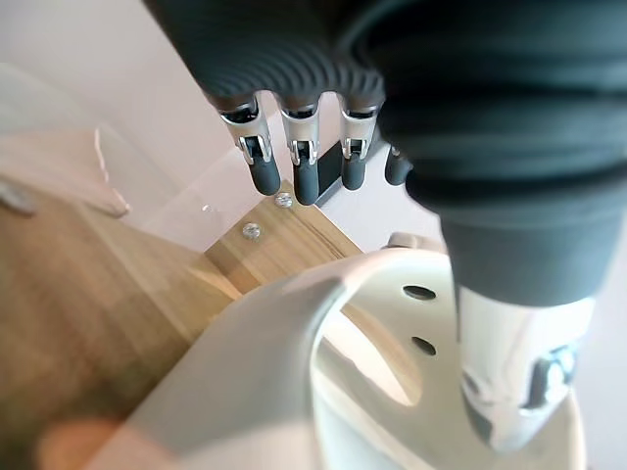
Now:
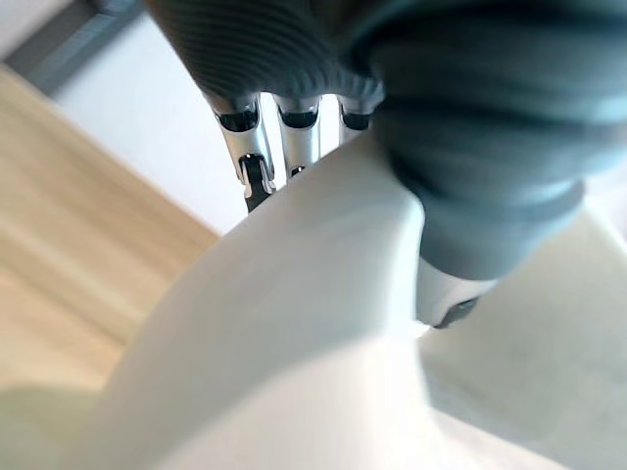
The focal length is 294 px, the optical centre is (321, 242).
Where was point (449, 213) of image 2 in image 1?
moved
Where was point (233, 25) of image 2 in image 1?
on the gripper
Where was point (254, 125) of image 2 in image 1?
on the gripper
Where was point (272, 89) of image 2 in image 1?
on the gripper
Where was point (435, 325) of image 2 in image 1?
on the gripper
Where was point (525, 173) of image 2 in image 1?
moved
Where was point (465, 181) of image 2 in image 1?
moved
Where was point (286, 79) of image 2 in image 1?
on the gripper
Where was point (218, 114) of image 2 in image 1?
on the gripper
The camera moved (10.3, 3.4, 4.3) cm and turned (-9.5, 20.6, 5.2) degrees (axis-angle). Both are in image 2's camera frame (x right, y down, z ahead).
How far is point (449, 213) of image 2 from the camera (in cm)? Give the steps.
Match in image 1: it moved, so can't triangulate
Depth ≈ 5.0 cm
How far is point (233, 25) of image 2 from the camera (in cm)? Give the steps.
Match in image 1: it moves with the camera, so can't triangulate
Depth ≈ 5.4 cm
